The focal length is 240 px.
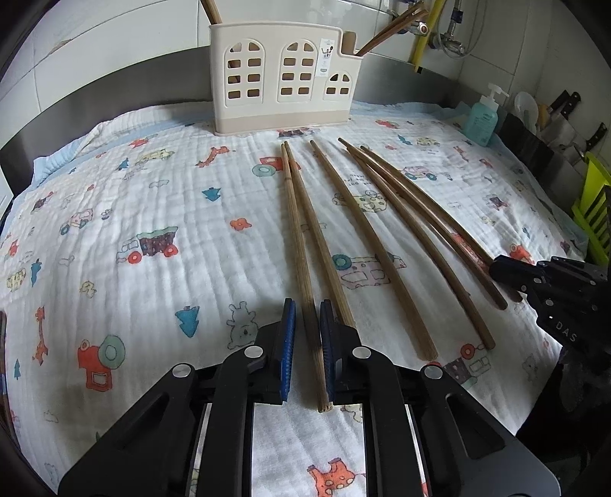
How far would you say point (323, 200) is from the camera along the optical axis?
0.188 m

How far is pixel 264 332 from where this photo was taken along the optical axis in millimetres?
89

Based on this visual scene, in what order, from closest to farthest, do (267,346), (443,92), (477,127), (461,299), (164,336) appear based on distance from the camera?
(267,346)
(164,336)
(461,299)
(477,127)
(443,92)

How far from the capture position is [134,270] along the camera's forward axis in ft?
0.417

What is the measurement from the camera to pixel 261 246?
0.502ft

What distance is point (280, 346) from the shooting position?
0.254ft

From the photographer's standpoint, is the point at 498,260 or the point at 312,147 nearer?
the point at 498,260

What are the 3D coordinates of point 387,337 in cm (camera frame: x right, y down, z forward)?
(4.5, 5.1, 12.1)

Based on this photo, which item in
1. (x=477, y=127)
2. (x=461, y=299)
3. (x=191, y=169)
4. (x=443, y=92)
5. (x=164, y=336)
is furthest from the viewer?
(x=443, y=92)

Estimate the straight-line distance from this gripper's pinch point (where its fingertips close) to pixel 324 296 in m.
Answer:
0.012

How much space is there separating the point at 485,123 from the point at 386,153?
1.156 feet

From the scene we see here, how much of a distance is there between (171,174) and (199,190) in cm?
4.7

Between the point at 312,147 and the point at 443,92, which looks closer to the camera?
the point at 312,147

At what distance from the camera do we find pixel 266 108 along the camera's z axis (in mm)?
243

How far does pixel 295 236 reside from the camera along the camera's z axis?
15.8 centimetres

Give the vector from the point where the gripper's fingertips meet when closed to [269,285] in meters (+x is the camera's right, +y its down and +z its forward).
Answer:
(-0.022, -0.013, 0.006)

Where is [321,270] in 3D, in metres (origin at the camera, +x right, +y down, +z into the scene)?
(0.008, 0.014, 0.147)

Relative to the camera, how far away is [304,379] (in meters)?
0.104

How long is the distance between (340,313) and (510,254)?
0.659 feet

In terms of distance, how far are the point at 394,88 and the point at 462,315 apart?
48.5cm

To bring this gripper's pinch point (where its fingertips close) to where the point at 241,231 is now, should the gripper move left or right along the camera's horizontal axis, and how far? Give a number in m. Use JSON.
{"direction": "left", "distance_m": 0.046}

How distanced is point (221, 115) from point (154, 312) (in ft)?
0.744

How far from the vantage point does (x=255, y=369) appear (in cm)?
6.8

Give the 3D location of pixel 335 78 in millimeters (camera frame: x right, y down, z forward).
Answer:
(35, -213, 242)

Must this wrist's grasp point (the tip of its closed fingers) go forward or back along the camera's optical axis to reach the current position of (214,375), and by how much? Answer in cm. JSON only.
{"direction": "back", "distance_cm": 6.5}

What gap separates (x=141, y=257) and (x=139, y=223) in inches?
1.43

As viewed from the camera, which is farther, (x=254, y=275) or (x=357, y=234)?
(x=357, y=234)
